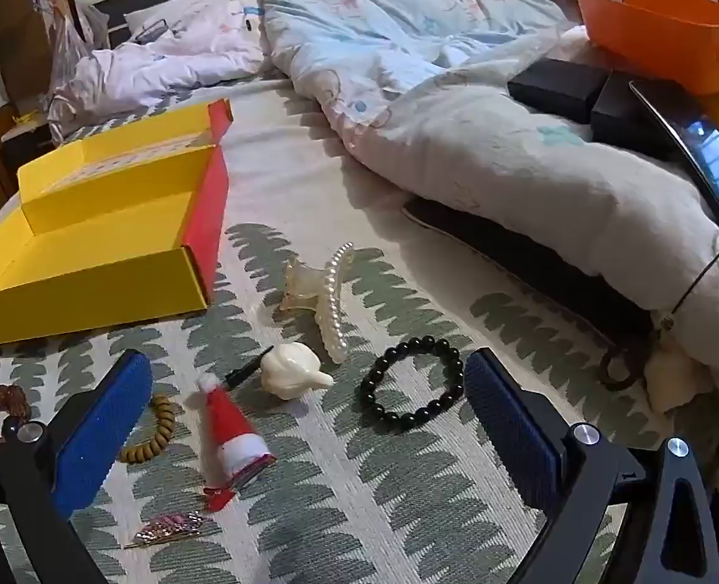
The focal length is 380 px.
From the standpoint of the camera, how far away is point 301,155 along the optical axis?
1.593 ft

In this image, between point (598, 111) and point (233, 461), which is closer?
point (233, 461)

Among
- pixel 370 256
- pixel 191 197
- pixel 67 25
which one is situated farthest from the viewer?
pixel 67 25

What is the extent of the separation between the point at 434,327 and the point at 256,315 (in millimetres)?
126

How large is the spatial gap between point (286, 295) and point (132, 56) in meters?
0.988

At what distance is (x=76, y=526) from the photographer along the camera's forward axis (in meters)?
0.153

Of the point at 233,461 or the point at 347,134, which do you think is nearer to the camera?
the point at 233,461

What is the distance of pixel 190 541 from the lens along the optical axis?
6.28 inches

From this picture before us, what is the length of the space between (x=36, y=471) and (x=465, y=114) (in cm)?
36.5

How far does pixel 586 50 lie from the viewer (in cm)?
29.6

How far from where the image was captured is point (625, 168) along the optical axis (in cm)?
20.0

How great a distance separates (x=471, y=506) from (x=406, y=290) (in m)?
0.171

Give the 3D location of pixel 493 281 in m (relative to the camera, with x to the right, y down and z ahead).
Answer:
(0.112, -0.007, 0.309)

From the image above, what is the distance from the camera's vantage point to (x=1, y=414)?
20.4 cm

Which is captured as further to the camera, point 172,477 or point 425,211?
point 425,211

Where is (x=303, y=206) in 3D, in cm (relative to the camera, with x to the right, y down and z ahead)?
(-5.8, -8.9, 39.1)

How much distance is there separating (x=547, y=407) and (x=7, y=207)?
0.848m

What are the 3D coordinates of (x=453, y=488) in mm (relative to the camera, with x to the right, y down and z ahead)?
(51, 102, 178)

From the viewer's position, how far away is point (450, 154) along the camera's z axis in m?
0.304

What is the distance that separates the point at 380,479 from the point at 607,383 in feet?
0.512

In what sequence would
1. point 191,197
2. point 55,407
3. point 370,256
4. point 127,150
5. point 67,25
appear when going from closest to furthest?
point 55,407 < point 370,256 < point 191,197 < point 127,150 < point 67,25

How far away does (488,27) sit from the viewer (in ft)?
3.365

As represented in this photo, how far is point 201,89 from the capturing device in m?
0.819
